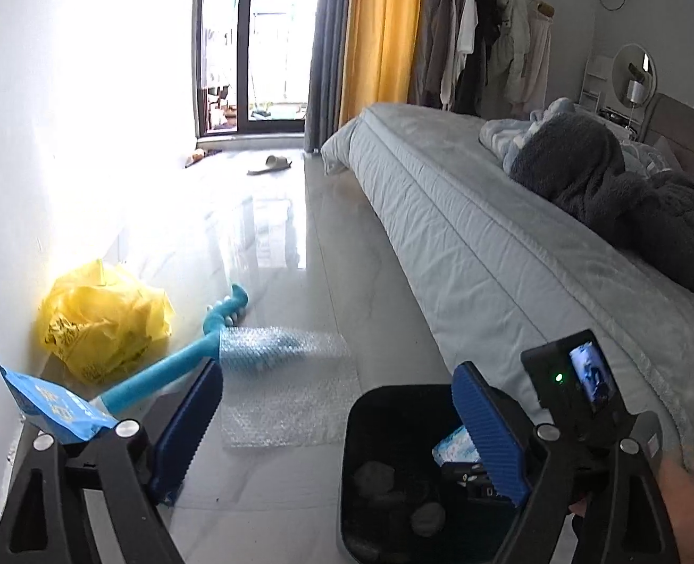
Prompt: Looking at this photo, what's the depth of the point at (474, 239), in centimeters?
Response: Its depth is about 46.2 centimeters.

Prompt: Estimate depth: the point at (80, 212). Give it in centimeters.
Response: Approximately 66.4 centimeters.

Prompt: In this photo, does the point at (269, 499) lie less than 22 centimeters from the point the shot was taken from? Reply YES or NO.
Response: NO

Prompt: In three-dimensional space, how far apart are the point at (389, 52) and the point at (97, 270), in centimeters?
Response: About 182.8 centimeters apart.

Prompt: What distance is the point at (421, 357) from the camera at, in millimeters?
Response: Maybe 755 millimeters.

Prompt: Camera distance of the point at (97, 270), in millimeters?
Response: I'd say 584 millimeters.

